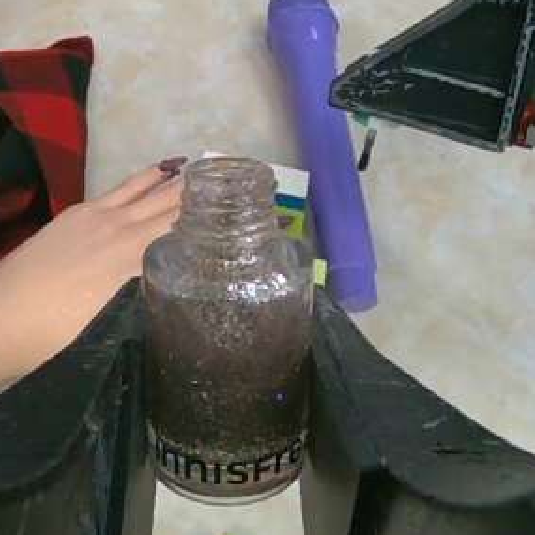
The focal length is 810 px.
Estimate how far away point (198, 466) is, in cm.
10.9
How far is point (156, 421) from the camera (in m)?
0.112
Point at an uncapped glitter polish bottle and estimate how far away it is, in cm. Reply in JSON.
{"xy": [228, 370], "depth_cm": 10.3}
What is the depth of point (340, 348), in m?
0.109
